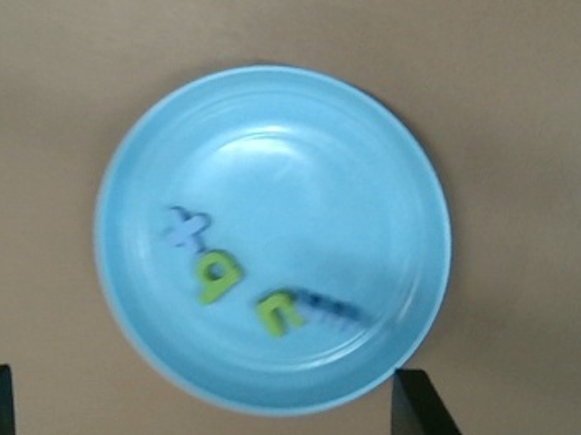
closer one? pixel column 85, row 352 / pixel column 380, row 29 -> Pixel column 380, row 29
Which has more distance from the camera: pixel column 399, row 420 or the blue letter at column 188, row 229? -> The blue letter at column 188, row 229
Looking at this photo, what's the depth of pixel column 535, row 125? No need to be exact. -> About 36 centimeters
At what distance from the camera does pixel column 203, row 276 appear? No need to be exact. -> About 39 centimeters
